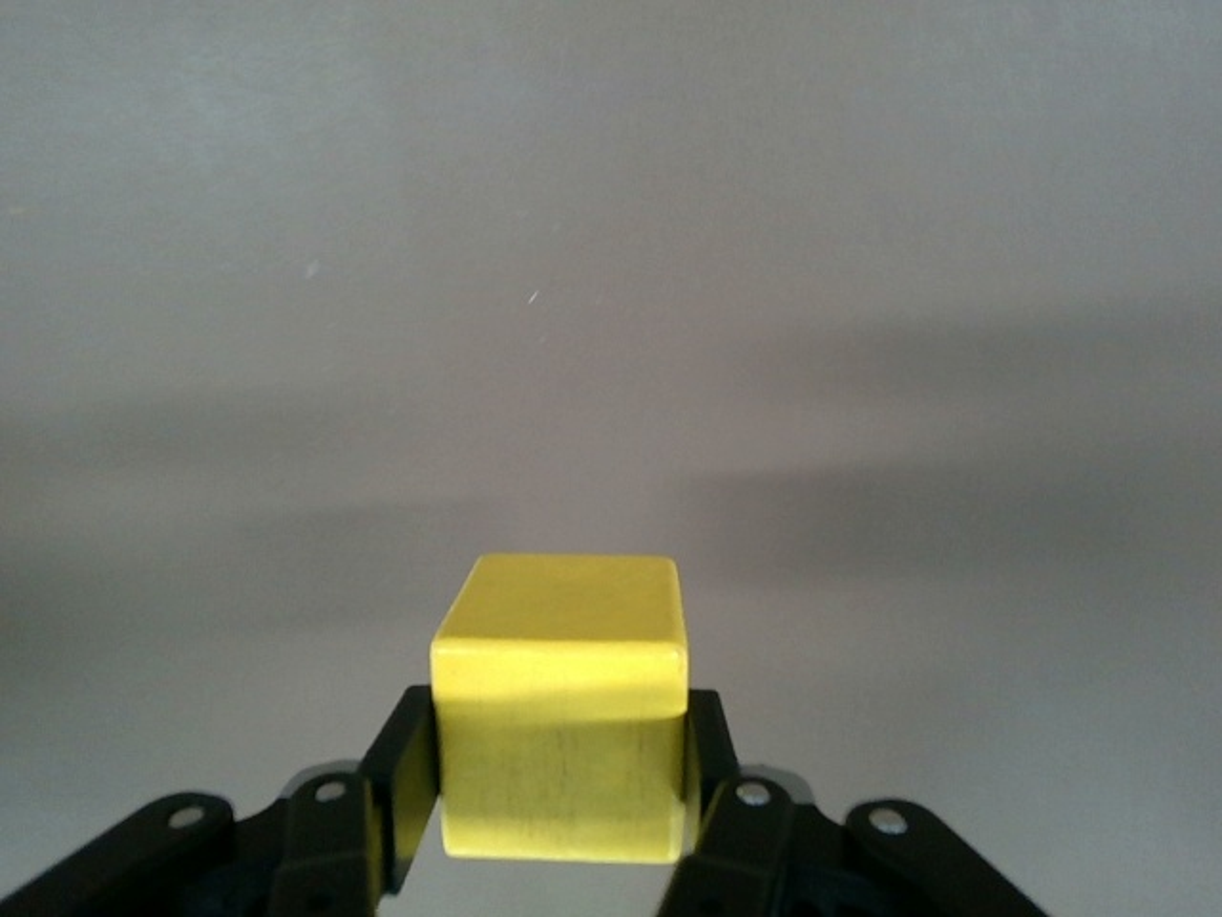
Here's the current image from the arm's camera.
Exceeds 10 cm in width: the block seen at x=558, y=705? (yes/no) no
